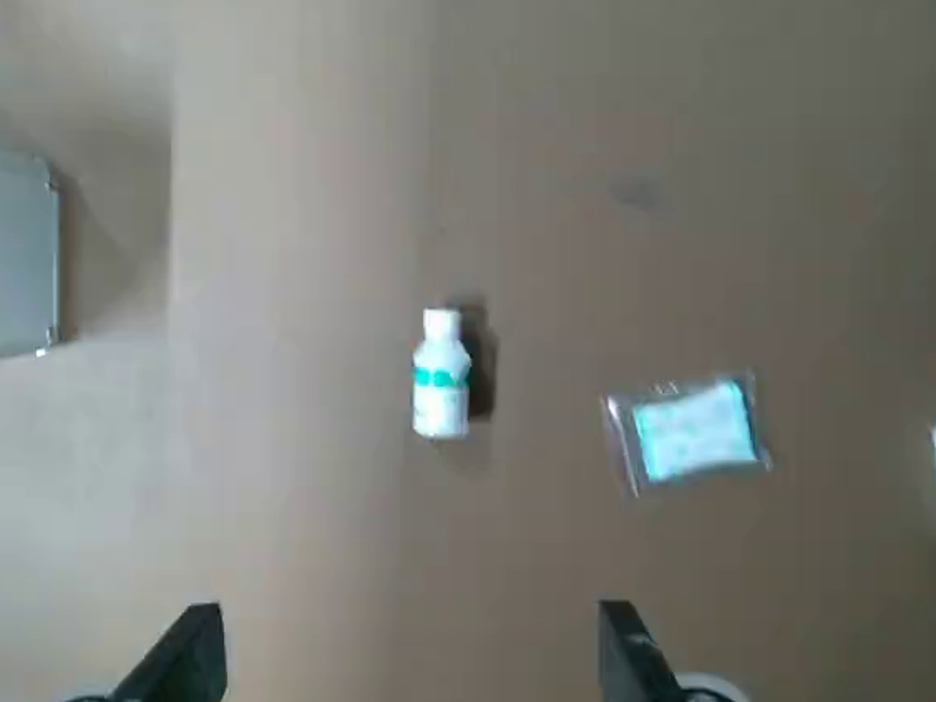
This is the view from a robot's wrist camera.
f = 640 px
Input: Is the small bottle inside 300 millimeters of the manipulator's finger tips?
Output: no
